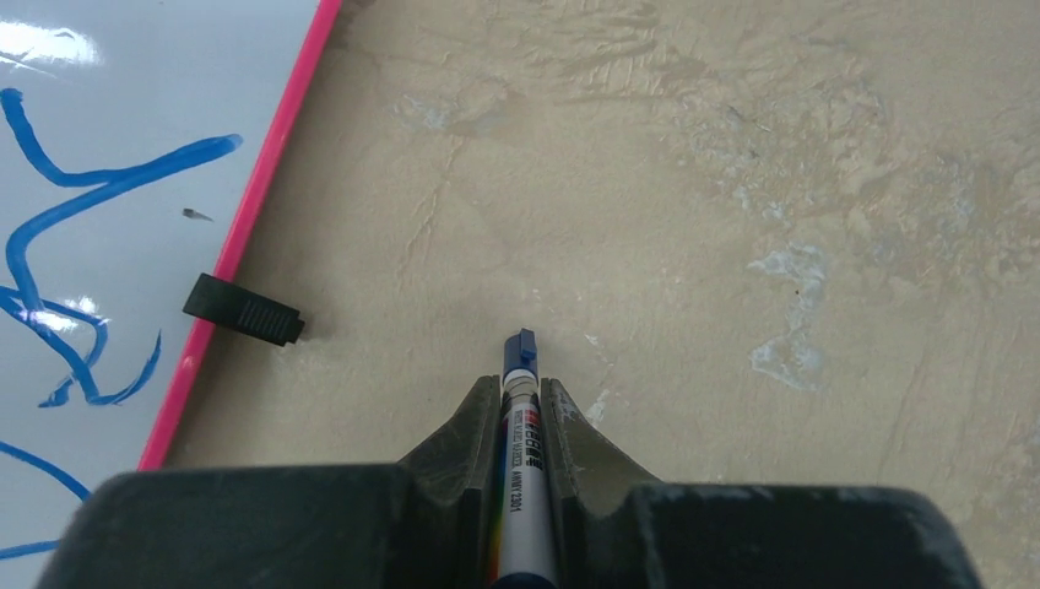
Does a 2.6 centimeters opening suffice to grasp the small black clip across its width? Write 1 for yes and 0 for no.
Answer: 1
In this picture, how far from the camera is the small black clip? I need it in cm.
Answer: 16.2
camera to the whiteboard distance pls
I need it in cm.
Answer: 14.9
